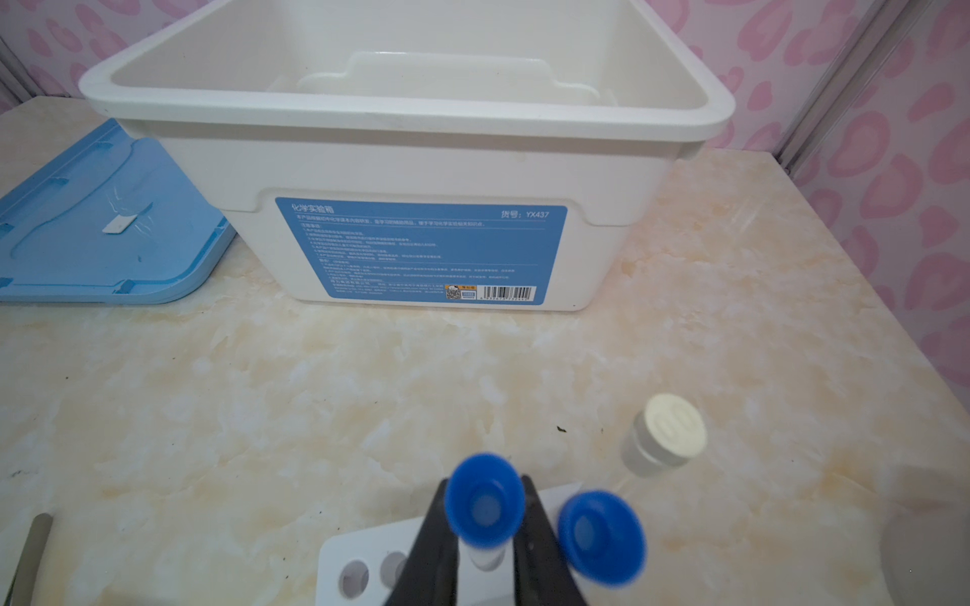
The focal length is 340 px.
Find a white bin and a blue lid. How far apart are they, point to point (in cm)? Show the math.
White bin: pixel (429, 152), depth ≈ 17.4 cm
Blue lid: pixel (483, 493), depth ≈ 6.9 cm
Difference in the image plane ≈ 11.2 cm
Depth difference = 17.4 - 6.9 = 10.5 cm
Straight-line distance = √(difference in the image plane² + depth difference²) = √(11.2² + 10.5²) = 15.4 cm
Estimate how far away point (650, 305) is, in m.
0.314
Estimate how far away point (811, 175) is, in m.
0.482
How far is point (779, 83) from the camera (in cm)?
45.0
